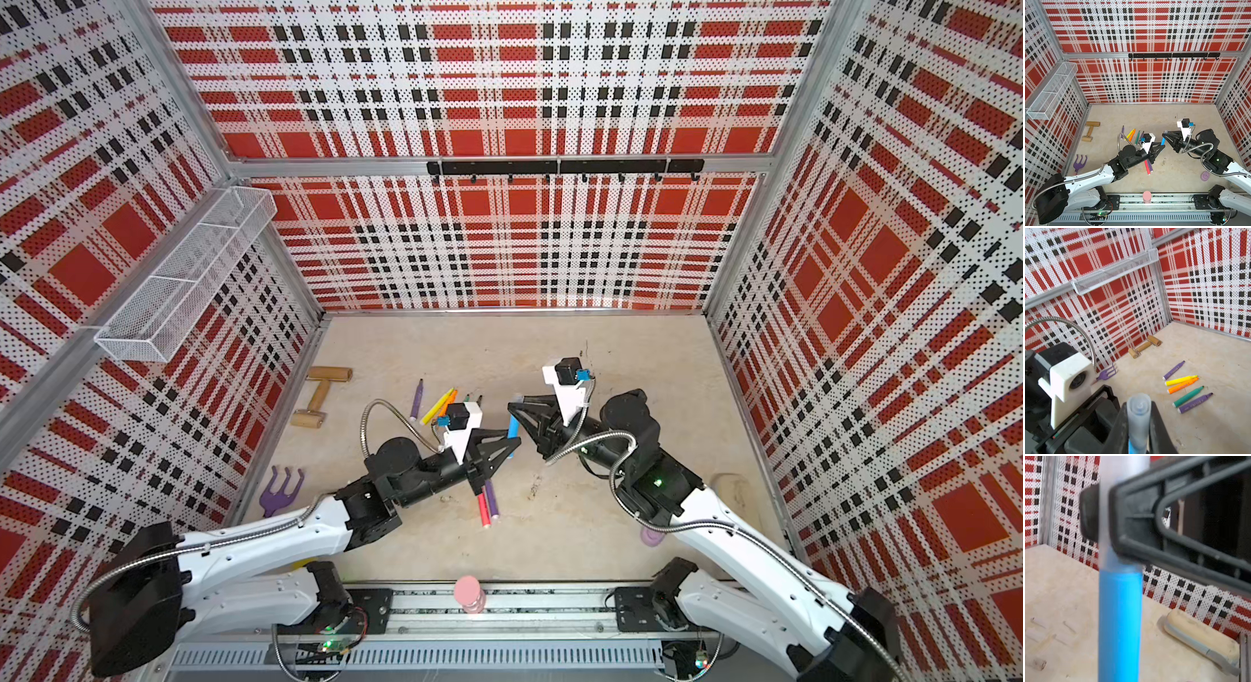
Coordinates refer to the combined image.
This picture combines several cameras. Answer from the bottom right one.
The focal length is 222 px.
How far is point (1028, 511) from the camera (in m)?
0.766
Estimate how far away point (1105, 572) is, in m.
0.063
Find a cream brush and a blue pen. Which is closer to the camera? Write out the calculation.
Cream brush: pixel (1200, 639), depth: about 50.6 cm
Blue pen: pixel (1118, 639), depth: about 6.4 cm
Depths: 6.4 < 50.6
Answer: blue pen
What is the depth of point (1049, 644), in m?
0.437
